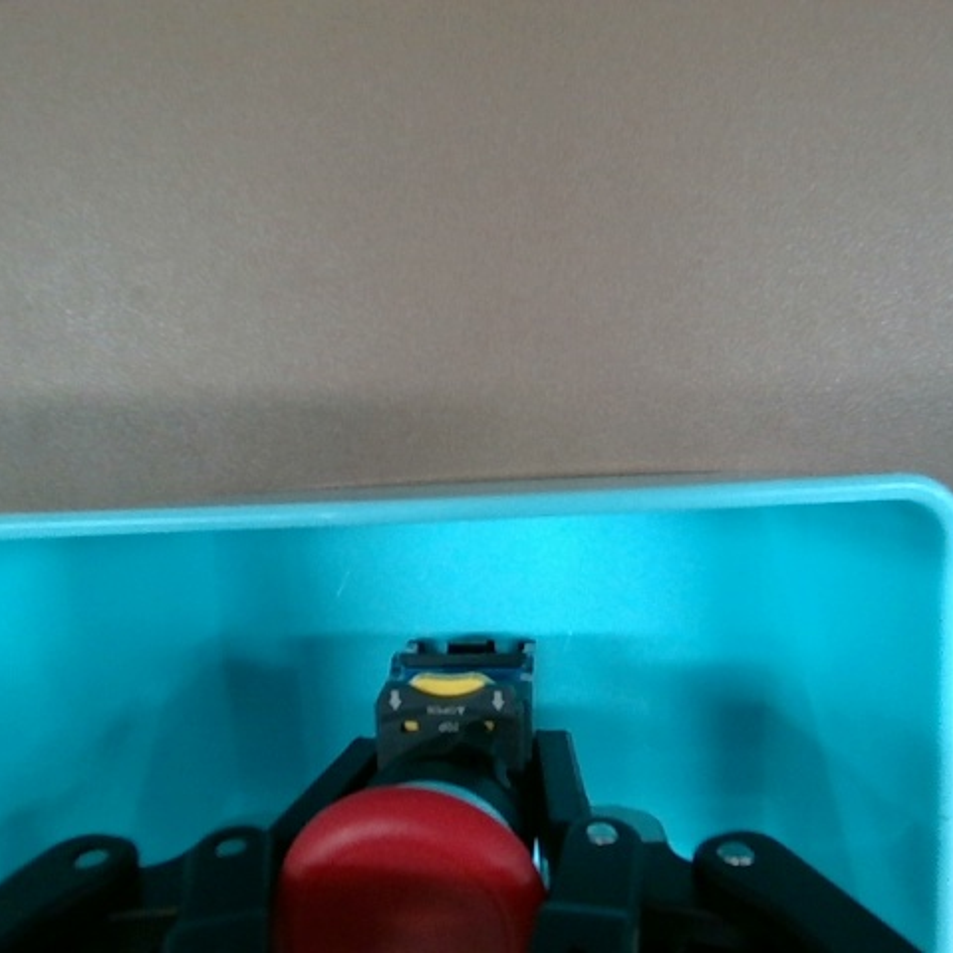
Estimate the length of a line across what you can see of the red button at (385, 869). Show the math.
Physical span ≈ 3.5 cm
Opposite edges: (280, 869), (535, 869)
Apparent span = 535 − 280 = 255 px
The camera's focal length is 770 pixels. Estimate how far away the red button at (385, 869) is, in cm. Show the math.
Depth = focal length × physical span / apparent span = 770 × 3.5 / 255 = 10.6 cm
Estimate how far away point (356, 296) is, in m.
0.171
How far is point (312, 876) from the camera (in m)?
0.101
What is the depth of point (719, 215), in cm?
16.5
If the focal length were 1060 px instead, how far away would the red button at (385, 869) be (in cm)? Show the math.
Depth = focal length × physical span / apparent span = 1060 × 3.5 / 255 = 14.5 cm
